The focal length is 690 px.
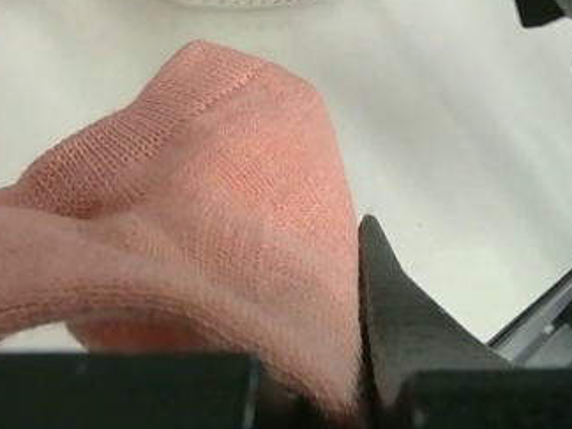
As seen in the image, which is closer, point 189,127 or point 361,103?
point 189,127

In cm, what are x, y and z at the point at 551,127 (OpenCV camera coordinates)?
(24.1, -7.8, 60.3)

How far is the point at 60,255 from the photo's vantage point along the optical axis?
8.1 cm

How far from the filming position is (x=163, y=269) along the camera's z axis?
8.2 centimetres

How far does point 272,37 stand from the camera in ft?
1.59

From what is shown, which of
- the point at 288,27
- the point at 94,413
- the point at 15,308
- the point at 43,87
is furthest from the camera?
the point at 288,27

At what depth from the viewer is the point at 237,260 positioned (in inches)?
3.40

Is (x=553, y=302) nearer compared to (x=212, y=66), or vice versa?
(x=212, y=66)

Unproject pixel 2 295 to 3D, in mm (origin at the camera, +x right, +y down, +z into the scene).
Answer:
(-30, 8, 77)

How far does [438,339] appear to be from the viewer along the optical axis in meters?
0.08

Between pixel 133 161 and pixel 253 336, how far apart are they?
0.04 metres

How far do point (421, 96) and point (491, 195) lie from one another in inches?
3.77

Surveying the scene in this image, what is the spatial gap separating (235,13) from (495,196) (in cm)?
24.4

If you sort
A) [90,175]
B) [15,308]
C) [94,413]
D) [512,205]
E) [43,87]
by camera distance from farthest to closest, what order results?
1. [512,205]
2. [43,87]
3. [90,175]
4. [15,308]
5. [94,413]

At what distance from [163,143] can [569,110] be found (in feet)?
1.99

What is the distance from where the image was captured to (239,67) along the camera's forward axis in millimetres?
111

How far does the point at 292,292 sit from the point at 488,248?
0.45 metres

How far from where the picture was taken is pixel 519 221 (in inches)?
21.12

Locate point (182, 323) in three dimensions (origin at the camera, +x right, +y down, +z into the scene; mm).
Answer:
(-11, 12, 80)

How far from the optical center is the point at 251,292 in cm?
8.4

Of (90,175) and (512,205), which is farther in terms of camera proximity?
(512,205)

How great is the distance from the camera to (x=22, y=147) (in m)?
0.38

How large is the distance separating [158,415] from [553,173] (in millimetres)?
596
